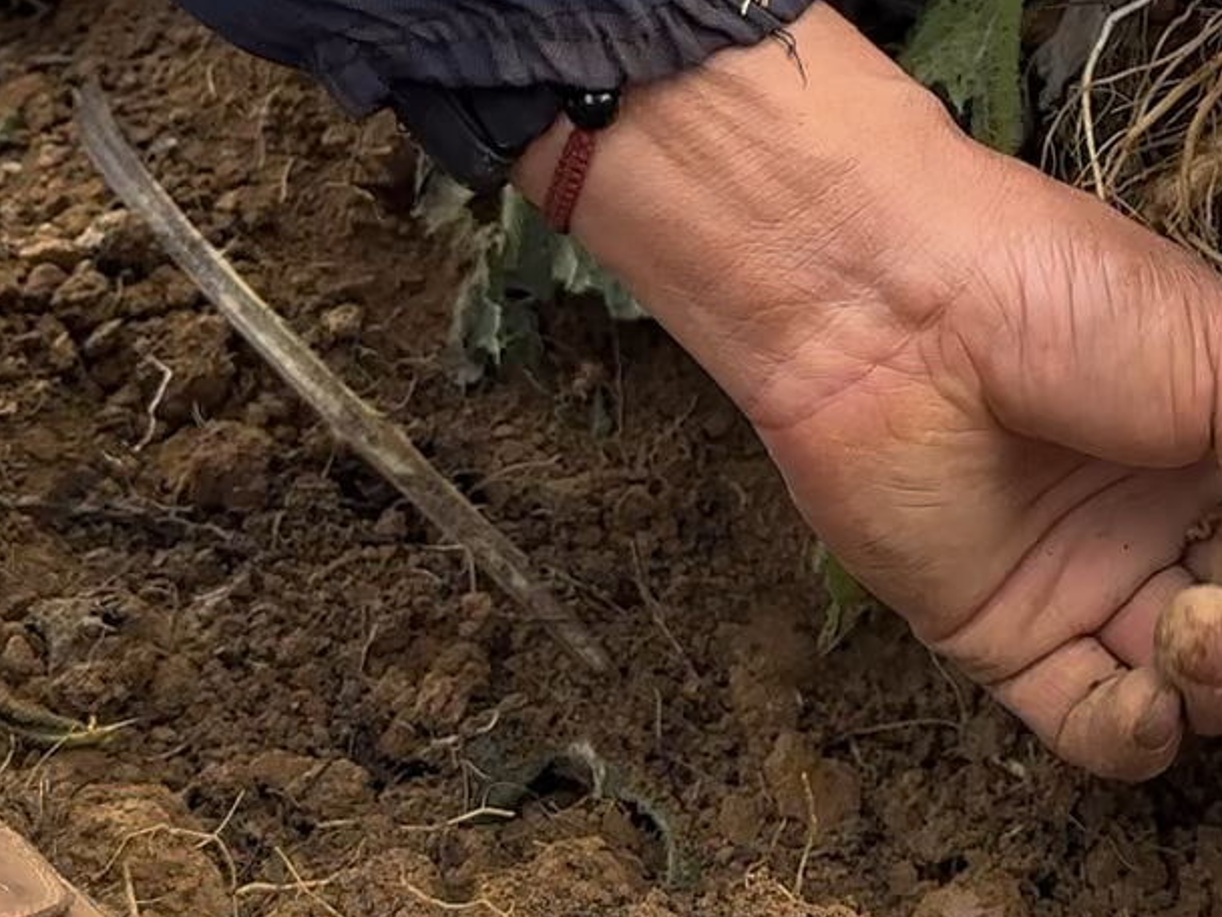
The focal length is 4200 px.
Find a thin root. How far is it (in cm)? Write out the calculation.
Position in the image: (326, 381)
Edge pixels: (79, 95), (597, 674)
Size in pixels = √((597 − 79)² + (674 − 95)²) = 777 px
Real size ≈ 13.6 cm
Distance = focal length × real size ÷ size in pixels = 4200 × 13.6 ÷ 777 = 73.5 cm
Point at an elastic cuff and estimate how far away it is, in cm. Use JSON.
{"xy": [573, 43], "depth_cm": 62.5}
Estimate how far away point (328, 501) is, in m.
0.73
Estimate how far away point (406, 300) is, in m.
0.77
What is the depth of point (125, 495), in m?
0.73
